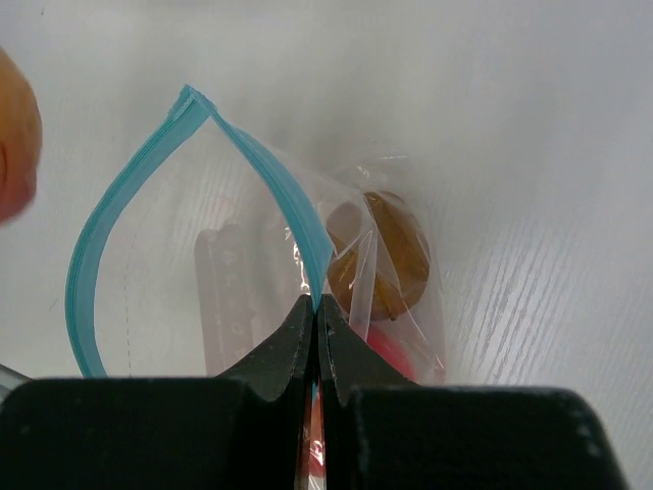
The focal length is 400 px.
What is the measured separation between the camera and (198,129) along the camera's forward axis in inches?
10.58

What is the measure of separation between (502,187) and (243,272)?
168mm

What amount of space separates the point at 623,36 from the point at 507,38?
0.189ft

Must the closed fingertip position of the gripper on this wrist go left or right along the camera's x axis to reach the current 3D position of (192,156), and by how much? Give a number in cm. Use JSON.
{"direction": "left", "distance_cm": 8.7}

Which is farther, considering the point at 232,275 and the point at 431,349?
the point at 232,275

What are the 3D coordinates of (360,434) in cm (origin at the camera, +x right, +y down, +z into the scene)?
(0.3, 1.5, 3.3)

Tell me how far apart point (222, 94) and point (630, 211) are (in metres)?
0.252

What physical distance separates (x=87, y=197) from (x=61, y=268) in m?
0.059

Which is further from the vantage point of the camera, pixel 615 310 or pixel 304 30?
pixel 304 30

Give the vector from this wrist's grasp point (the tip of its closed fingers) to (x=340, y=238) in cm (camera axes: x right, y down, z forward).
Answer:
(1.2, -2.6, 8.9)

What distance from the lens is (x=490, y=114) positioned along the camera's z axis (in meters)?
0.227

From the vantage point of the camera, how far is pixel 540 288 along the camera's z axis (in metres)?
0.225

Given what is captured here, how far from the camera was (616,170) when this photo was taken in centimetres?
21.4

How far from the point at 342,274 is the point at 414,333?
5.8 cm

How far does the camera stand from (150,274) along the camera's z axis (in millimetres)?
281

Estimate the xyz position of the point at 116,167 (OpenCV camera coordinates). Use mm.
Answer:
(-150, -58, 284)

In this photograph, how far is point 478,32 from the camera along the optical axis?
227mm

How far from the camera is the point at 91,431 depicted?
3.1 centimetres

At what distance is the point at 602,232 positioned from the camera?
8.53 inches

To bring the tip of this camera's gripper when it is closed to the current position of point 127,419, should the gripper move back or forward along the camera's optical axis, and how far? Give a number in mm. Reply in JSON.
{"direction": "back", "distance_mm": 117}

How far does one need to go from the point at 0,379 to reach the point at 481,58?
421 mm

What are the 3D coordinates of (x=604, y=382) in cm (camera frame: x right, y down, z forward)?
(15.5, 7.4, 22.0)

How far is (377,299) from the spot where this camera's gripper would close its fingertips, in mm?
91

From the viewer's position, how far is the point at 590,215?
0.714 feet
